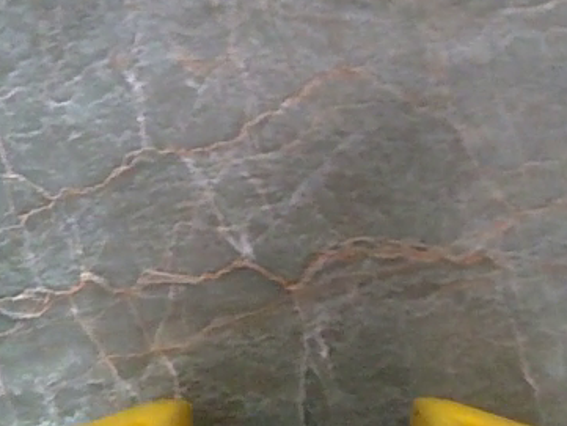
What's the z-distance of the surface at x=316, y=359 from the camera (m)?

0.09 m

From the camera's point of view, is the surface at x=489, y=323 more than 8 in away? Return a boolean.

false

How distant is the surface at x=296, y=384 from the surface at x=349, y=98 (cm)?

4 cm

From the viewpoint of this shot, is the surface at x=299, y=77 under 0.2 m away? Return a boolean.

true

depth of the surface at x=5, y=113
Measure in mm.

98 mm

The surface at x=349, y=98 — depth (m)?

0.09 m

